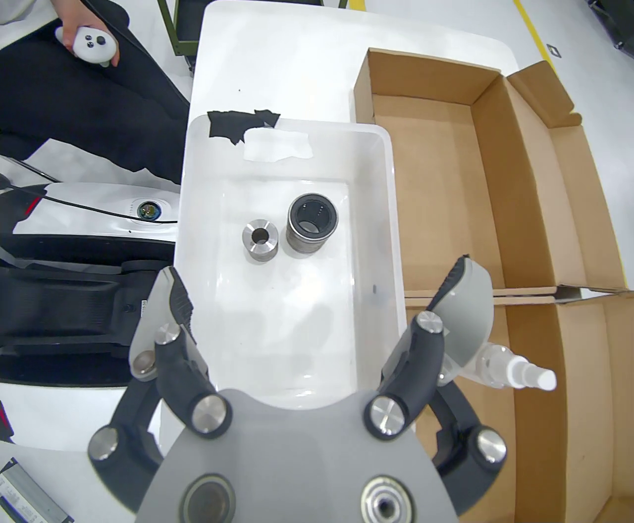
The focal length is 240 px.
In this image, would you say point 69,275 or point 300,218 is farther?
point 69,275

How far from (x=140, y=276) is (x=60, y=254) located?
0.682 ft

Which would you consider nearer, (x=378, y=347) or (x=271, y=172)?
(x=378, y=347)

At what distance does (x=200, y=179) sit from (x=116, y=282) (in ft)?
1.66

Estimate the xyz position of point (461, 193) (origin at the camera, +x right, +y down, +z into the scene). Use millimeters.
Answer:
(221, -82, 340)

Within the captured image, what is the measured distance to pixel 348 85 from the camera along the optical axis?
14.27 inches

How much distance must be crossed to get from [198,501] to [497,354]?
245mm

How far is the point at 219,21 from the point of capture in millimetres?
364

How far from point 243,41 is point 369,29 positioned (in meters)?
0.22

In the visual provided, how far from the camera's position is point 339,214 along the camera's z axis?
31.6cm

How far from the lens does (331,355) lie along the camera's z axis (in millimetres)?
279

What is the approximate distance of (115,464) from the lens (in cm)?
5.7

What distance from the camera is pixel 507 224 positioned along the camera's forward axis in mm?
316

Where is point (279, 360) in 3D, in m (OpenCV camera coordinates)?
(-0.037, 0.128, 0.272)

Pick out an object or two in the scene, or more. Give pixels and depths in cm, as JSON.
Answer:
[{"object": "white plastic tub", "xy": [291, 322], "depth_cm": 28.2}]

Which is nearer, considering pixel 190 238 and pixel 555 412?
pixel 190 238

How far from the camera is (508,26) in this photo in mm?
1379

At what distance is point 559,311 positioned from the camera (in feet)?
0.82
